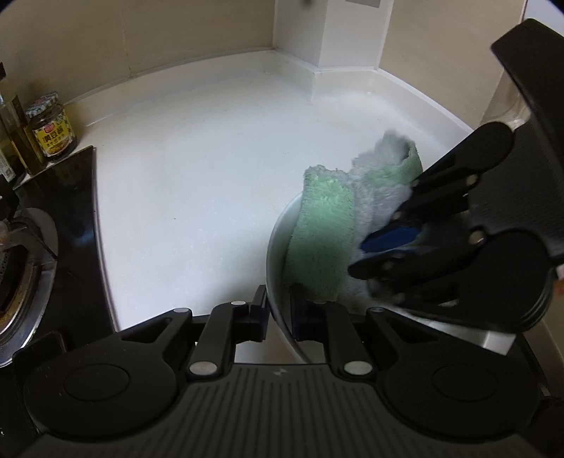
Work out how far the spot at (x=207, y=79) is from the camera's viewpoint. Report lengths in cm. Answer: Estimated at 39.7 cm.
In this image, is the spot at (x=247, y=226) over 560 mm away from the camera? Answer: No
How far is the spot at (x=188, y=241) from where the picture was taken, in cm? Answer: Maybe 21.6 cm.
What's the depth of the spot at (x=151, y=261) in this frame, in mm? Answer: Approximately 202 mm.
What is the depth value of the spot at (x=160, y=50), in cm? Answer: Somewhere near 31.8 cm.
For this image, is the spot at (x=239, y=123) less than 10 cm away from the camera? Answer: No
